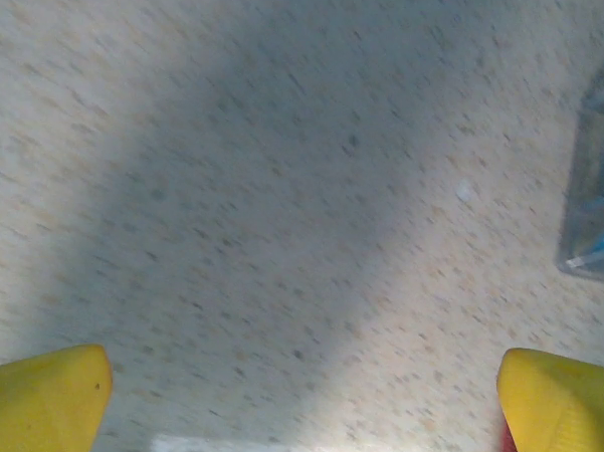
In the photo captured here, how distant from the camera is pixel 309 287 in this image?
18.5 centimetres

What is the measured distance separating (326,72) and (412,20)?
0.184 feet

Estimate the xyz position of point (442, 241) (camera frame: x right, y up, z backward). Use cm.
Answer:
(7.2, -0.8, -20.0)

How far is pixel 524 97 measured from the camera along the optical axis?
213 mm

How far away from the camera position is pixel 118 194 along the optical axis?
0.169 m

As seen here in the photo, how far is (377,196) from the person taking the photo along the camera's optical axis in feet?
0.634

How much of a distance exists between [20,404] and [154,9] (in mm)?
169

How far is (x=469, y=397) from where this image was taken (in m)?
0.200

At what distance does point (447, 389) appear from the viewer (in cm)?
19.8

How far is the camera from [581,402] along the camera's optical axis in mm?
67

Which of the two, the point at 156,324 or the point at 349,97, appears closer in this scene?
the point at 156,324

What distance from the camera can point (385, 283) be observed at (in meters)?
0.193

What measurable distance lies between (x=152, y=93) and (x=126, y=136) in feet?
0.073

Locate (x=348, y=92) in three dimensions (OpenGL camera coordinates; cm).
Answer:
(2.3, 6.5, -19.2)

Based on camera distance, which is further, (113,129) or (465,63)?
(465,63)

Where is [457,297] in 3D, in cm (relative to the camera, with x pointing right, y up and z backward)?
(8.0, -3.7, -20.0)

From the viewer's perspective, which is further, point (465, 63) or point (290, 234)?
point (465, 63)

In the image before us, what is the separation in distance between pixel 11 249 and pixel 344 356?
6.01 inches

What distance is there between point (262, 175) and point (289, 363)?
0.088 m

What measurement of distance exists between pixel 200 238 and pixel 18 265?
75mm

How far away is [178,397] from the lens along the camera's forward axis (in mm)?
171
